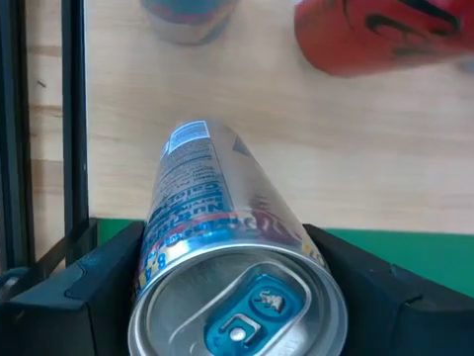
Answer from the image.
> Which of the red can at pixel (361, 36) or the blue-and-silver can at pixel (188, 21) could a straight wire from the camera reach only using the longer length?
the blue-and-silver can
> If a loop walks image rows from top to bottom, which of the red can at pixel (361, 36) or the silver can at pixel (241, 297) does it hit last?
the silver can
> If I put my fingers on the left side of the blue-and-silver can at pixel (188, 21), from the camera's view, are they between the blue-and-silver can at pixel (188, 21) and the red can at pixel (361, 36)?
no
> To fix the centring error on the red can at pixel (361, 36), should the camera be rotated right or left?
right
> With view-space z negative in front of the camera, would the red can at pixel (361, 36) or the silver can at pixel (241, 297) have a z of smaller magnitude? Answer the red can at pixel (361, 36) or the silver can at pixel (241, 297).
the silver can
